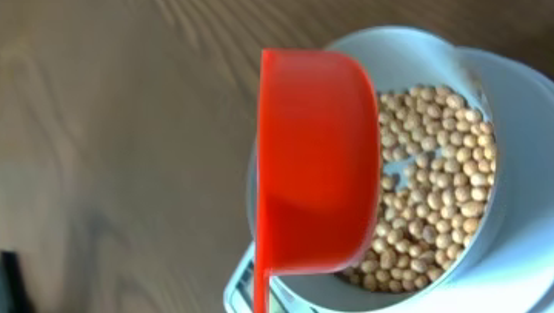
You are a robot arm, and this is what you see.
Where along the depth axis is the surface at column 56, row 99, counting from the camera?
Roughly 67 cm

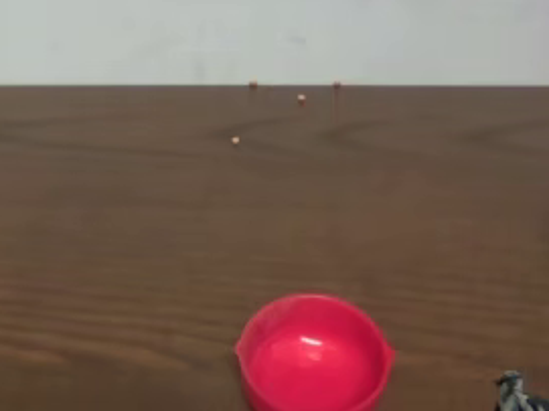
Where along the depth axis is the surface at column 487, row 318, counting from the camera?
Roughly 36 cm

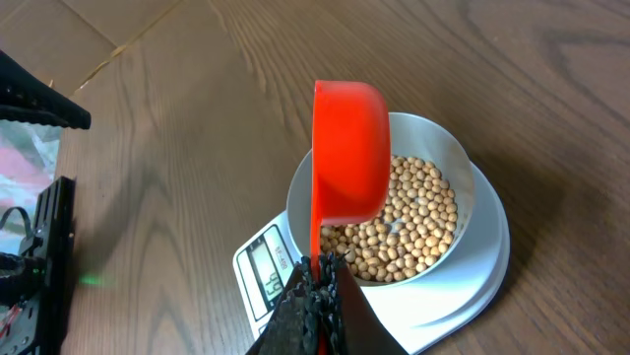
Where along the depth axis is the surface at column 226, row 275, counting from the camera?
Roughly 33 cm

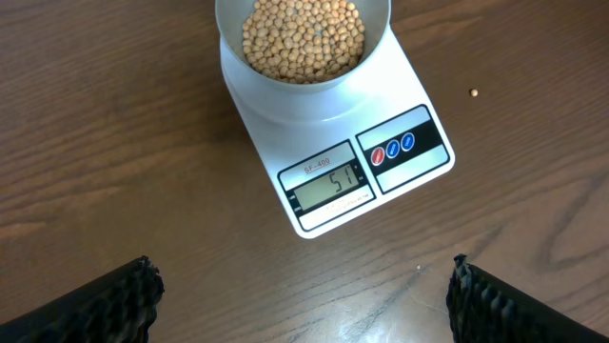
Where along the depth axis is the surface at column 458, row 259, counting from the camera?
Roughly 26 cm

